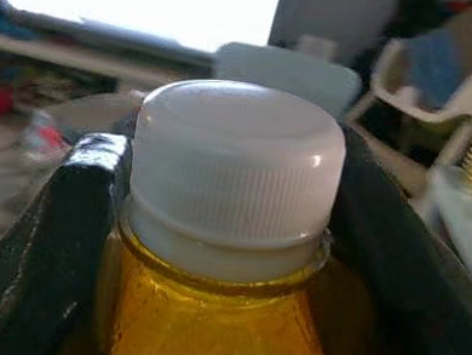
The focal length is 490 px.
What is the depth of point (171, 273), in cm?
6.5
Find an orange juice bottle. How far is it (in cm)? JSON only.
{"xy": [239, 161], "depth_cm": 6.0}
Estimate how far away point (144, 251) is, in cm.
6.8
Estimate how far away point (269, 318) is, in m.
0.066
